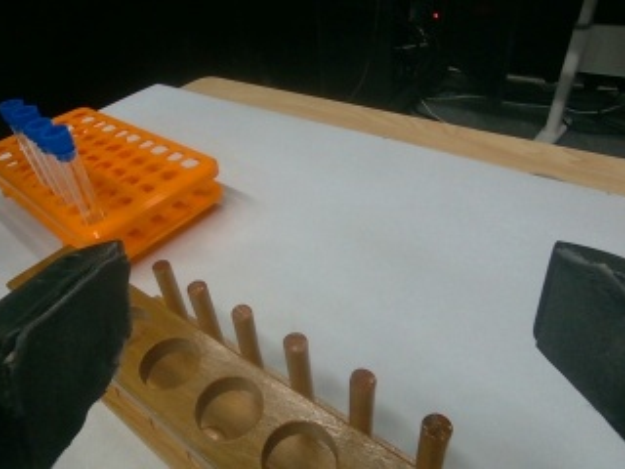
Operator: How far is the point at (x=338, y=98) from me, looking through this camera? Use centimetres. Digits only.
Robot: 167.9
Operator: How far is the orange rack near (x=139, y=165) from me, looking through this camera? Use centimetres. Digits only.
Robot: 36.8
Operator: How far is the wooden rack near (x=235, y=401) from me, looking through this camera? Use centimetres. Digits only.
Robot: 15.3
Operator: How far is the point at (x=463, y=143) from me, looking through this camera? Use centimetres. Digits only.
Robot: 46.8
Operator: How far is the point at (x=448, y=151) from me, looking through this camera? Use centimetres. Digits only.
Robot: 45.7
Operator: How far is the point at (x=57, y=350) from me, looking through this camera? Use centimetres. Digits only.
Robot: 6.1
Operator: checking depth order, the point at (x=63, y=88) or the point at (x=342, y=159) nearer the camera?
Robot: point at (x=342, y=159)
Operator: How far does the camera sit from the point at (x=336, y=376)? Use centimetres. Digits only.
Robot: 24.2
